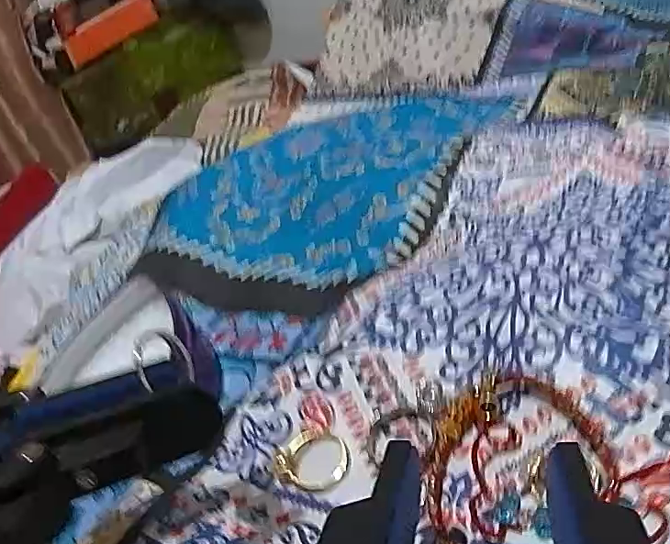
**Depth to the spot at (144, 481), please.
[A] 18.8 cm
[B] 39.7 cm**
[A] 18.8 cm

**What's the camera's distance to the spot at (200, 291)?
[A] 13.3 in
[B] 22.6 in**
[A] 13.3 in

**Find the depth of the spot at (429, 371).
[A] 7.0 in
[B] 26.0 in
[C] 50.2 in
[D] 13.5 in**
[A] 7.0 in

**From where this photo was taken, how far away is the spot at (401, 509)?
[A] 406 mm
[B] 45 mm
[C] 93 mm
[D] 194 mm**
[C] 93 mm

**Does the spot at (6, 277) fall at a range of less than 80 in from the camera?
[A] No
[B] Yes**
[B] Yes

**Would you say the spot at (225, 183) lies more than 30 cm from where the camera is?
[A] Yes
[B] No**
[A] Yes

